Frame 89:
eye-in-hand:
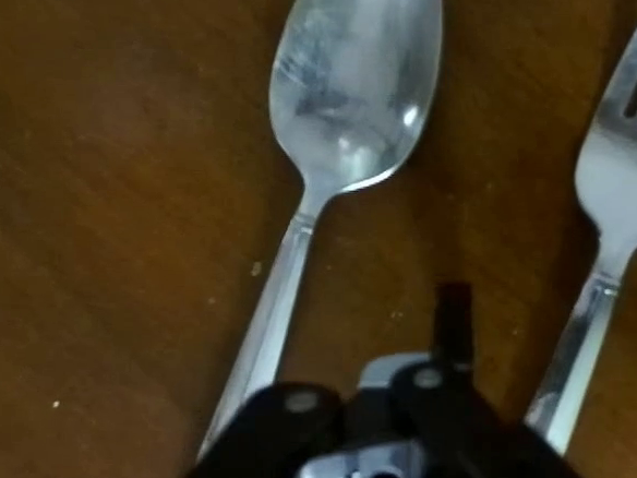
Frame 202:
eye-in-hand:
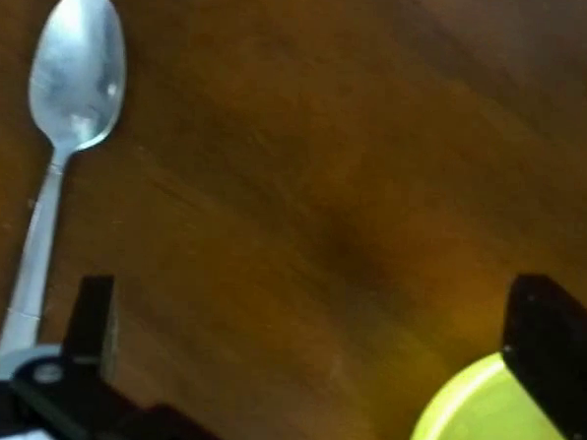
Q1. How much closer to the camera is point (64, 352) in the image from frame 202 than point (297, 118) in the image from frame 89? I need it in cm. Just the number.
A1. 4.9

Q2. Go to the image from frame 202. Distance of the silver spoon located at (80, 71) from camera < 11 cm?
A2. no

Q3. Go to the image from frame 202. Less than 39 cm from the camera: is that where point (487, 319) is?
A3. yes

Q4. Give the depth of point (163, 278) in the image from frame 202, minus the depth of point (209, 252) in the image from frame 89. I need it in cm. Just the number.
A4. 7.5

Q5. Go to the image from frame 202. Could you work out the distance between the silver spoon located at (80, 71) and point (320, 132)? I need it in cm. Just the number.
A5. 8.8

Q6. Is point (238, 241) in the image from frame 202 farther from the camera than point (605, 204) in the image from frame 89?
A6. yes

